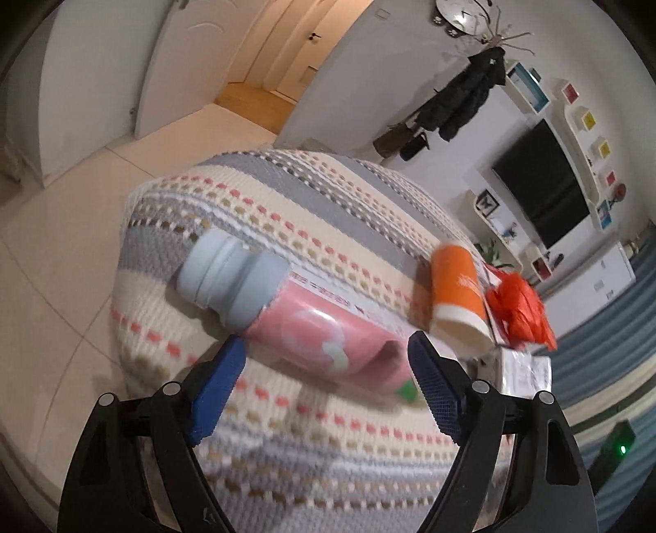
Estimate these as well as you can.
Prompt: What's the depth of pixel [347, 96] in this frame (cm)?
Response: 137.8cm

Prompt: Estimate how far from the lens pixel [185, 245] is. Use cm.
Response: 13.2cm

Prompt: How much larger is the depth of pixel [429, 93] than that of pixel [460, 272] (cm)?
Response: 100.5cm

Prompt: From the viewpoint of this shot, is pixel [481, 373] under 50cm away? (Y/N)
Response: Y

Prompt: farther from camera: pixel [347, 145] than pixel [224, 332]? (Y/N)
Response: Y

